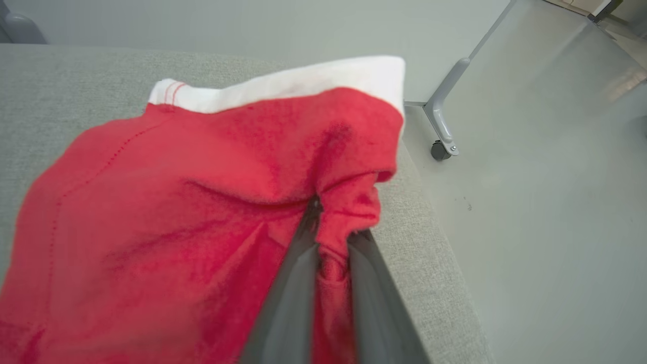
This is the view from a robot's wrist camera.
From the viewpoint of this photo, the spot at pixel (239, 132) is 11.5 cm away.
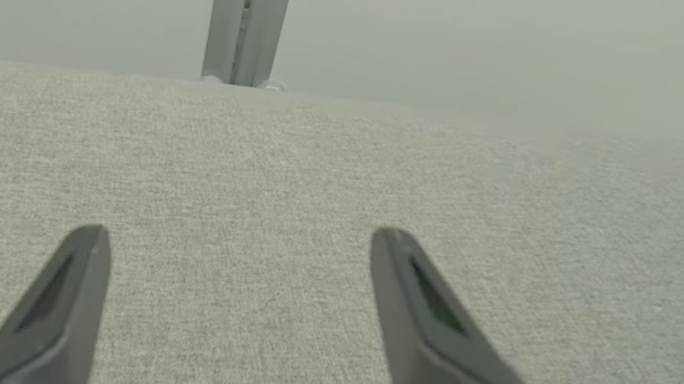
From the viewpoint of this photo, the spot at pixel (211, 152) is 30.6 cm away.
